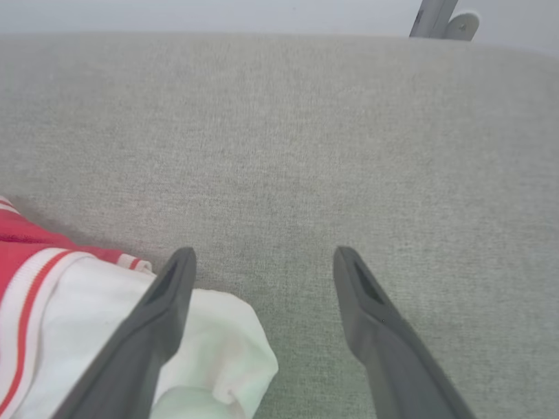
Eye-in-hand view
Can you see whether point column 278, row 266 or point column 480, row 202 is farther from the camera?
point column 480, row 202
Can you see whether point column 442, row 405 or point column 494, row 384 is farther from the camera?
point column 494, row 384
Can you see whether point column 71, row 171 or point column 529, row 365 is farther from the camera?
point column 71, row 171
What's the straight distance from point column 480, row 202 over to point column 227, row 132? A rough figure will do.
19 cm
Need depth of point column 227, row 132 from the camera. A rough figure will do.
26 cm
